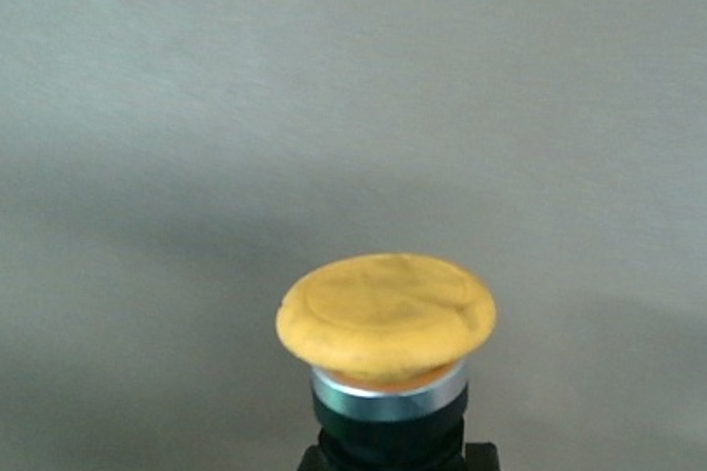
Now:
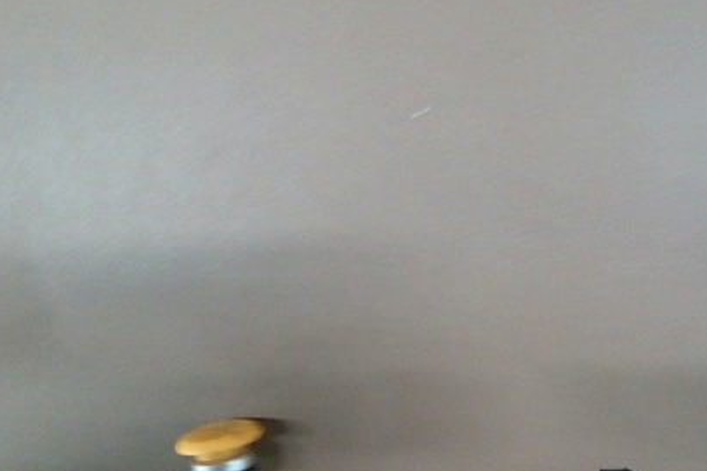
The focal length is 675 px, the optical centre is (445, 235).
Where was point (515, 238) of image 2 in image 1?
[500, 189]
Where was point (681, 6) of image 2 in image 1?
out of view
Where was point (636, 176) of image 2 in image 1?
[679, 148]
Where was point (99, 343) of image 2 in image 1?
out of view
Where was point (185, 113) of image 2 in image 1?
out of view
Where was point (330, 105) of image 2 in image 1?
out of view
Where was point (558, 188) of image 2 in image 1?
[573, 138]
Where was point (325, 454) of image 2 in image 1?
[197, 398]
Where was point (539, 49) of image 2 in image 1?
out of view
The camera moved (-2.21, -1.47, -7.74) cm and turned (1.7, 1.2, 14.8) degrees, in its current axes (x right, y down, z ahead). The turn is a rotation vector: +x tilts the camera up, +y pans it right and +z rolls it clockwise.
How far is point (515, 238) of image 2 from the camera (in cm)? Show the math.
Match in image 1: (500, 189)
Lens distortion: small
With the camera's turn undone = (500, 189) rotated by (-1.7, -1.2, -14.8) degrees = (475, 198)
Parallax in x = 475 − 515 = -40 px
Pixels from centre = 475 − 445 = 30 px
Depth = (focal length × move right − pixels from centre × move ahead) ÷ parallax = (675 × (-2.21) − 30 × (-7.74)) ÷ (-40) = (-1491.75 − (-232.2)) ÷ (-40) = -1259.55 ÷ (-40) = 31.5 cm
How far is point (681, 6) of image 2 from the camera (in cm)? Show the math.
Match in image 1: out of view, so can't triangulate
Depth ≈ 30.4 cm
